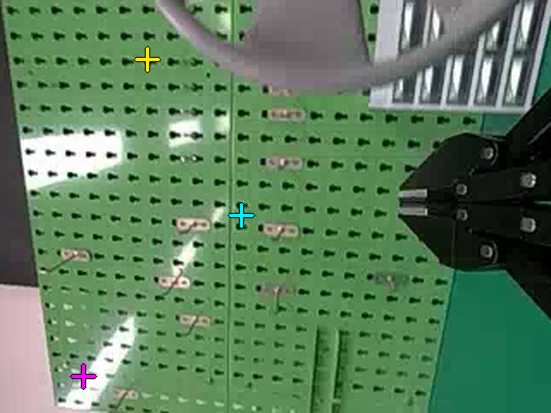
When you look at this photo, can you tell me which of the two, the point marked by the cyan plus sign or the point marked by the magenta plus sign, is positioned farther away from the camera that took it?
Checking the point marked by the cyan plus sign against the point marked by the magenta plus sign, the farther from the camera turns out to be the point marked by the magenta plus sign.
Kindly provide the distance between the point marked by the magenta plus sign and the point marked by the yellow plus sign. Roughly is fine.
The real-world distance between the point marked by the magenta plus sign and the point marked by the yellow plus sign is approximately 84 cm.
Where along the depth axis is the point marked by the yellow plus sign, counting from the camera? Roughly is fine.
The camera sees the point marked by the yellow plus sign at a depth of 76 cm.
